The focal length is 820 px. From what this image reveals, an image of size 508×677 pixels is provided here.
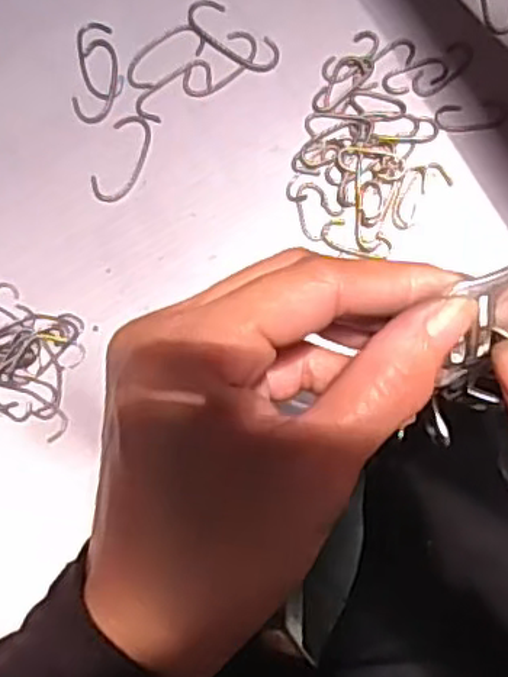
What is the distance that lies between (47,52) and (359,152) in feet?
0.491

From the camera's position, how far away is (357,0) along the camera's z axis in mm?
366

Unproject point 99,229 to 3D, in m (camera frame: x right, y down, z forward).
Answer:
(-0.067, -0.048, 0.362)

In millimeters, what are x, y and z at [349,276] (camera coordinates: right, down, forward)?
(23, -15, 194)

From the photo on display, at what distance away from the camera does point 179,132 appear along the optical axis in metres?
0.365

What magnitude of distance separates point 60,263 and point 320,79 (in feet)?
0.466

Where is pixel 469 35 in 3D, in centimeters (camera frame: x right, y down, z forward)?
(10.0, -14.0, 36.3)

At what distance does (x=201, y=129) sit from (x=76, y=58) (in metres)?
0.066

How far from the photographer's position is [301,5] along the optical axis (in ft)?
1.203

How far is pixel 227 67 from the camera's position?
367 mm

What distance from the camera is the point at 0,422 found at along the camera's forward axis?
35.0cm

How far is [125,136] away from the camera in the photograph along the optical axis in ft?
1.201

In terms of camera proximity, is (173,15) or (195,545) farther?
(173,15)

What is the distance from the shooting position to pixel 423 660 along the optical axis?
0.438m

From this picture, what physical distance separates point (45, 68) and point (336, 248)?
0.156 metres

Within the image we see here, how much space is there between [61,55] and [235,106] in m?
0.083

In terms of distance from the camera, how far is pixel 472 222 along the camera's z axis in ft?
1.153

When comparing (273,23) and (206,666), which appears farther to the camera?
(273,23)

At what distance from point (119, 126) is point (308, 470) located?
0.750 ft

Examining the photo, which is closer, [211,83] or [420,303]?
[420,303]

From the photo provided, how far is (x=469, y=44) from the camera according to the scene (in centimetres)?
36.2
